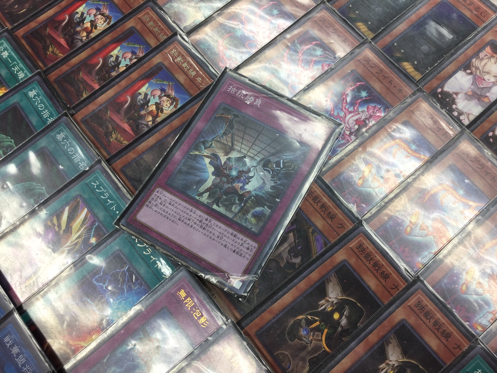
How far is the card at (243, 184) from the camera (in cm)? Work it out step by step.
Opposite edges: (277, 93), (179, 262)
True size ≈ 8.5 cm
Apparent size = √((277 − 179)² + (262 − 93)²) = 195 px
Focal length ≈ 440 px
Distance = focal length × true size ÷ apparent size = 440 × 8.5 ÷ 195 = 19.2 cm
